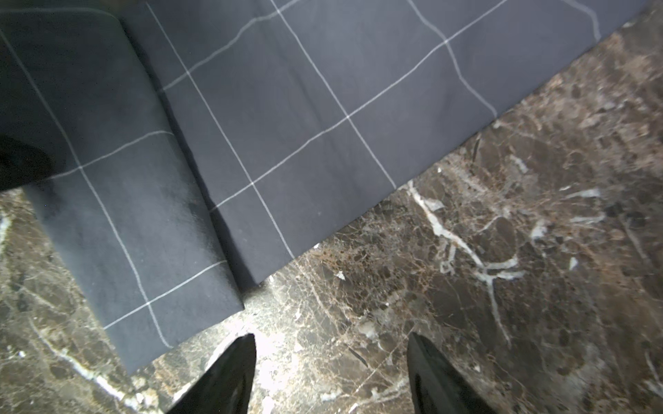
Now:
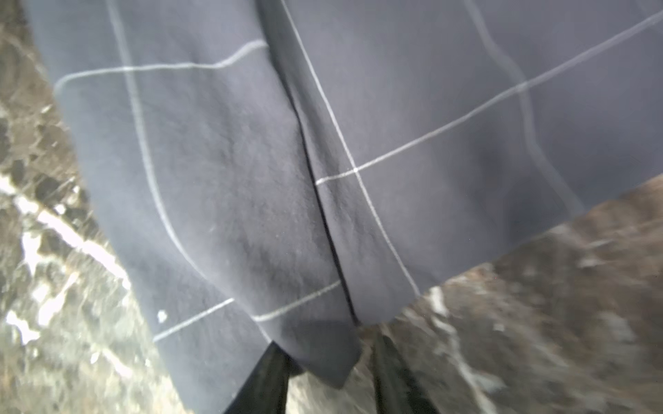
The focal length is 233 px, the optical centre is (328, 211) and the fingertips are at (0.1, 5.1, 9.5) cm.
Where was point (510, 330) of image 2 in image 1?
[446, 171]
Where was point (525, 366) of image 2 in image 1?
[457, 193]
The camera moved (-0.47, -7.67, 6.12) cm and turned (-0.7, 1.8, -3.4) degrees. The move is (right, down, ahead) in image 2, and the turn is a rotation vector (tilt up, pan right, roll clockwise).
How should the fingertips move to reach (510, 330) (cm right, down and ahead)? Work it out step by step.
In image 1: (446, 171)
Lens distortion: small, but non-square pixels can throw off triangulation
Depth: about 11.1 cm
Right of the camera: about 8.8 cm
Down from the camera: about 5.3 cm
Offset = (right, down, depth) - fingertips = (8.8, 5.3, 11.1) - (0.1, 5.1, 9.5) = (8.7, 0.2, 1.6) cm
Would the fingertips close on that exact spot? no
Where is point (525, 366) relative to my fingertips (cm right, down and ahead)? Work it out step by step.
In image 1: (457, 193)
Lens distortion: small
Corrected for the turn = (457, 193) rotated by (0.7, -1.8, 3.4) degrees = (449, 198)
Disparity in y = 198 - 366 = -168 px
Pixels from centre = 198 - 211 = -13 px
Depth = (focal length * move down - pixels from centre * move ahead) / disparity = (233 * (-7.67) - (-13) * 6.12) / (-168) = (-1787.11 - (-79.56)) / (-168) = -1707.55 / (-168) = 10.2 cm
Right of the camera: about 8.7 cm
Down from the camera: about 6.4 cm
Offset = (right, down, depth) - fingertips = (8.7, 6.4, 10.2) - (0.1, 5.1, 9.5) = (8.6, 1.3, 0.7) cm
Would the fingertips close on that exact spot? no
